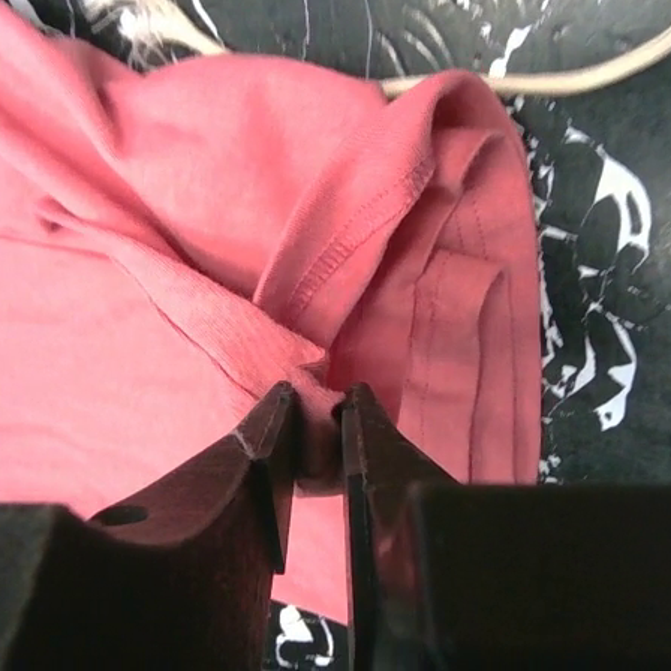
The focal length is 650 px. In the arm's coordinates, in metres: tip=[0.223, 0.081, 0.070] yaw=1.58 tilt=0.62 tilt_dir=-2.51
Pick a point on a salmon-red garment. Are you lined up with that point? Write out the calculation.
Salmon-red garment: at (51, 243)
Where the gripper would land if lowered vertically: (350, 358)
Gap right in the image ≈ -0.119 m
Gap up in the image ≈ 0.014 m
Image right, in the arm's axes = (cos(yaw), sin(yaw)) = (cos(1.58), sin(1.58)) = (-0.009, 1.000)
Image up, in the arm's axes = (-sin(yaw), cos(yaw)) = (-1.000, -0.009)
Move = gap right * image right + gap up * image up = -0.119 * (-0.009, 1.000) + 0.014 * (-1.000, -0.009) = (-0.013, -0.119) m
New position = tip + move = (0.223, 0.081) + (-0.013, -0.119) = (0.210, -0.038) m
Length of the move = sqrt((-0.013)^2 + (-0.119)^2) = 0.120 m
Lined up (within 0.02 m)? 0.120 >= 0.02, so no
